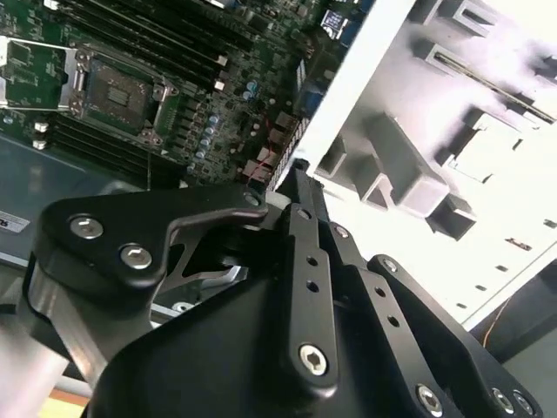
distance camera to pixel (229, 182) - 37.8 cm
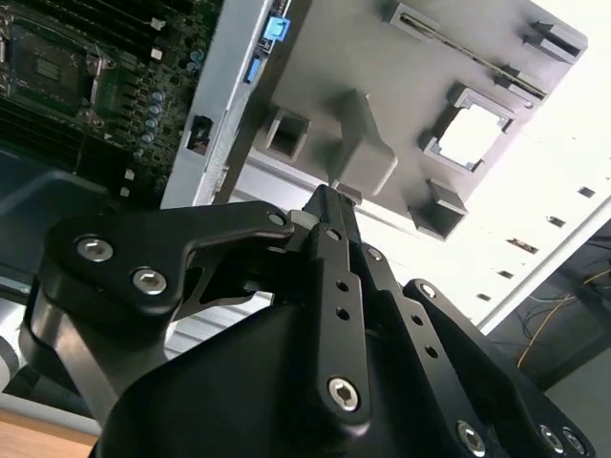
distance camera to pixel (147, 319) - 6.6 cm
